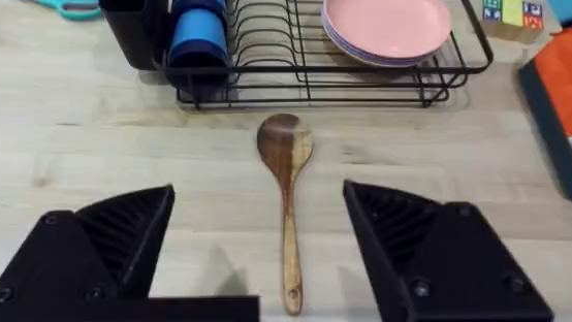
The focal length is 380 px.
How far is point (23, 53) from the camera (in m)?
0.548
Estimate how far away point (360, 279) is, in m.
0.411
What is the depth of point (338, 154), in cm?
48.3
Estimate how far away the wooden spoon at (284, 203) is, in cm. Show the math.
Actual size ≈ 22.6 cm
Opposite edges: (284, 115), (284, 302)
Apparent size = 302 - 115 = 187 px
Depth = focal length · actual size / apparent size = 380 · 22.6 / 187 = 45.9 cm
